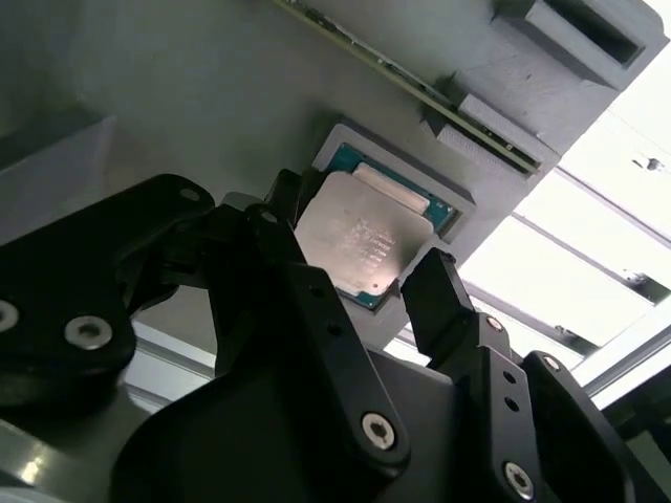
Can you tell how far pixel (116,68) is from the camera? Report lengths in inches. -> 5.4 in
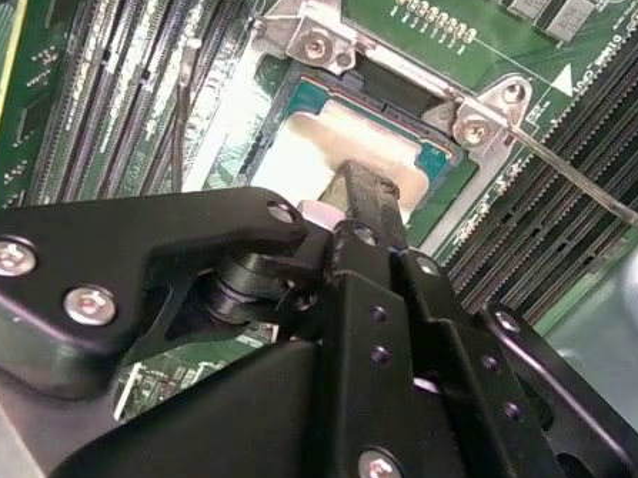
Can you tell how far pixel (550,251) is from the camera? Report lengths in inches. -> 6.7 in
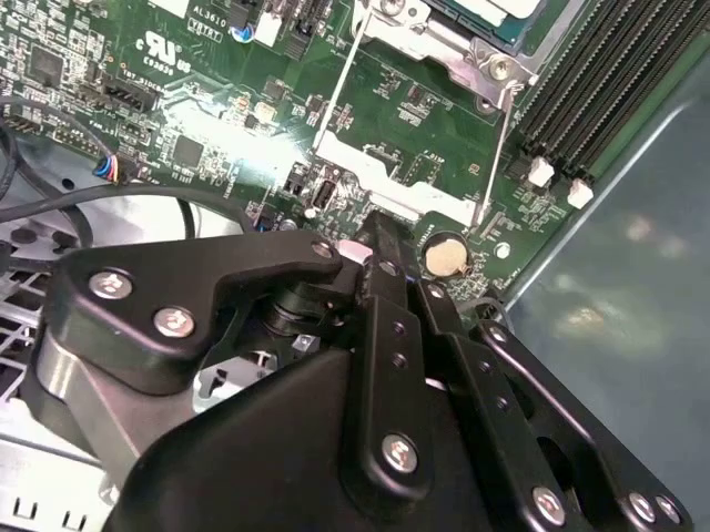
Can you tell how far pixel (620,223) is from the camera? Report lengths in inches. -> 6.9 in
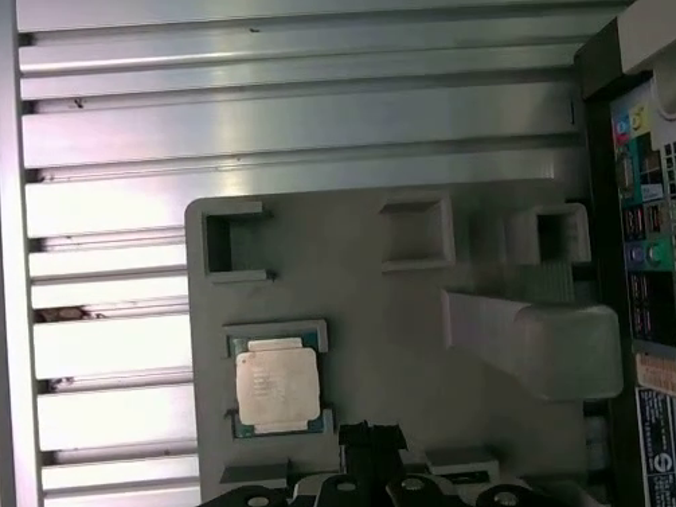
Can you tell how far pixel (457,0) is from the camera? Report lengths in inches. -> 12.3 in
